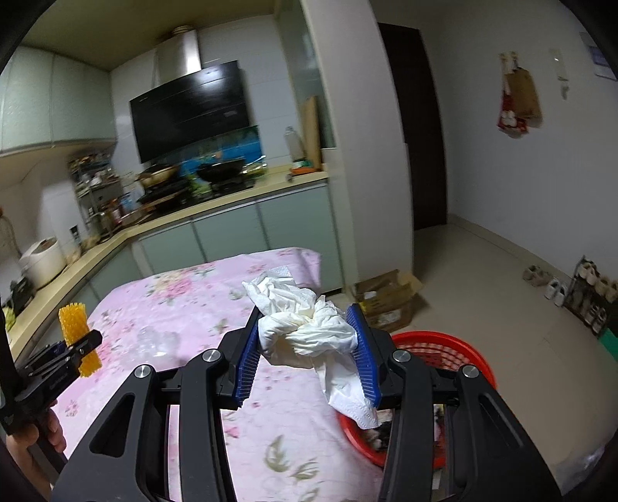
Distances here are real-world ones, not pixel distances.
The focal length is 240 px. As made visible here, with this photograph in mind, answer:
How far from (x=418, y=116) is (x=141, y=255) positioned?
237.7 centimetres

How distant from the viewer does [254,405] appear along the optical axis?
0.24 meters

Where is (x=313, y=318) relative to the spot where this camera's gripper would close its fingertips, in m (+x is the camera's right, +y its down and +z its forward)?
(0.002, -0.007, -0.025)

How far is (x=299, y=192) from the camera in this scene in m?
1.20

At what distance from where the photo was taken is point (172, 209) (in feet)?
4.01

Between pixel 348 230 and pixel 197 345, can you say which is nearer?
pixel 197 345

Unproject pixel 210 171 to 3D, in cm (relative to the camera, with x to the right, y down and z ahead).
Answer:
(-53.4, -45.7, 119.1)

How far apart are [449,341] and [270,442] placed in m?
0.27

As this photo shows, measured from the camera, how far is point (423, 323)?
3.681 feet

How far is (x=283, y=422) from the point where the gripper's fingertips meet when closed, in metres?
0.17

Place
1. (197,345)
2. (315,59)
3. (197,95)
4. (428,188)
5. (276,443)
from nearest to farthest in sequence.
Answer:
1. (276,443)
2. (197,345)
3. (315,59)
4. (197,95)
5. (428,188)

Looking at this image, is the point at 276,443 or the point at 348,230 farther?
the point at 348,230

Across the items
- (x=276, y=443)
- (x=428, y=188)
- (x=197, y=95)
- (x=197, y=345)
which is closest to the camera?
(x=276, y=443)

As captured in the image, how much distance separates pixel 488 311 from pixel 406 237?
0.68 metres

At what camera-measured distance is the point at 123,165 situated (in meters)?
1.34

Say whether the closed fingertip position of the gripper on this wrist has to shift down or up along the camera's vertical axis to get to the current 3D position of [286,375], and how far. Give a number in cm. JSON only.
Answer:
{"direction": "down", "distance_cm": 11.9}

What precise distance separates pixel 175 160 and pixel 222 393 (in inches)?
72.13

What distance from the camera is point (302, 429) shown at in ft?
0.66

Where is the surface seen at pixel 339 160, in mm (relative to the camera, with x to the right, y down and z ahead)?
(138, -397, 951)

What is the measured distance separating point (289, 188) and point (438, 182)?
1.62 meters

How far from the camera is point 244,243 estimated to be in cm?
124.6

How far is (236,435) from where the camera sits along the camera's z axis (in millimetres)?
201

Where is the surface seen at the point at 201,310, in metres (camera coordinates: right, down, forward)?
(-0.216, 0.115, 0.442)

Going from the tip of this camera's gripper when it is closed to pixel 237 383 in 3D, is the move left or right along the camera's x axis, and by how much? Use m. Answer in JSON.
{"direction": "left", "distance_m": 0.023}

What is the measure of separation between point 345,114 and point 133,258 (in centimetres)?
134.0

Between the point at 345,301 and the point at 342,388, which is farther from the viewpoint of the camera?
the point at 345,301

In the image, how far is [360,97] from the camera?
2.647ft
